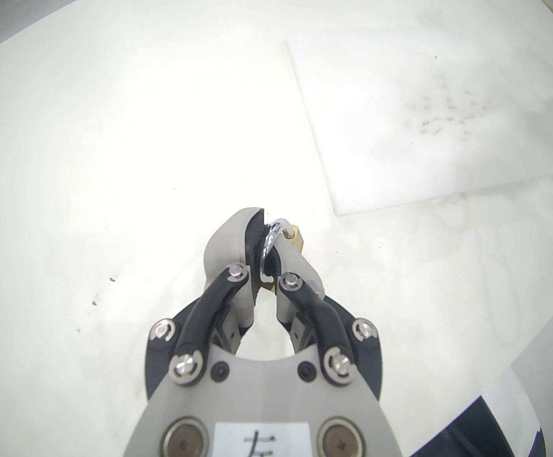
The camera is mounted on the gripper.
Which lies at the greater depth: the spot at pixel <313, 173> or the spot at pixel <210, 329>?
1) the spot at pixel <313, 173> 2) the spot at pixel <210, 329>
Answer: 1)
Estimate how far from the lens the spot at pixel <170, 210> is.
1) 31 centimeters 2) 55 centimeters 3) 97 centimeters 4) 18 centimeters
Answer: 4)
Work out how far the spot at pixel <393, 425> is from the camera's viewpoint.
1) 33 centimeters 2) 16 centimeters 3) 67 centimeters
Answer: 2)
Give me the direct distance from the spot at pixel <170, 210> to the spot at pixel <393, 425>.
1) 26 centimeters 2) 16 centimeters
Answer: 1)
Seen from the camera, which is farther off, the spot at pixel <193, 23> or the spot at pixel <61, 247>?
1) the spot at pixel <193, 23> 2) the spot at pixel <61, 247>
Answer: 1)
